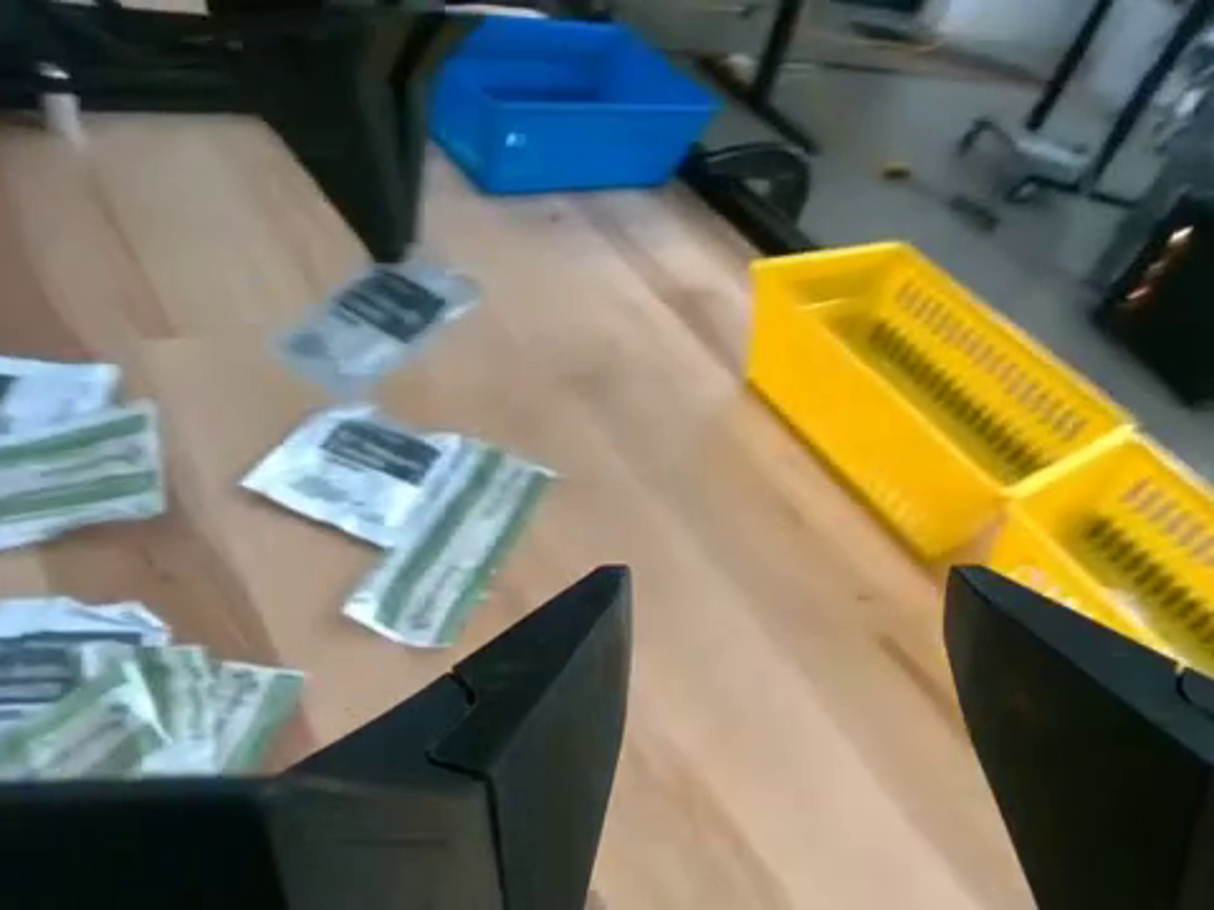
Prompt: Reply with right or left: which side of the yellow plastic bin near (924, 430) is the blue bin near (570, 112) on in the image? Answer in JSON.
Response: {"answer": "left"}

Prompt: Is the green-white strip packet near (418, 592) wider than 8 centimetres in width? Answer in JSON.
Response: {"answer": false}

Prompt: Can you tell me if the yellow plastic bin near (924, 430) is right or left of the green-white strip packet near (418, 592) in this shot? Answer in JSON.
Response: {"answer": "right"}

Prompt: How does the blue bin near (570, 112) compare with the green-white strip packet near (418, 592) in distance from the camera? Answer farther or closer. Answer in JSON.
Response: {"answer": "farther"}

Prompt: Using the small white packet near (380, 317) as the anchor, which vertical direction in the image is the blue bin near (570, 112)? Answer up or down. Answer in JSON.
Response: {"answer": "up"}

Prompt: Across the image, toward the small white packet near (380, 317), which way does the yellow plastic bin near (924, 430) need to go? Left or right? Answer in JSON.
Response: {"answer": "left"}

Prompt: Image-space vertical direction of the yellow plastic bin near (924, 430) relative to the green-white strip packet near (418, 592): up or down? Answer in JSON.
Response: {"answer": "up"}

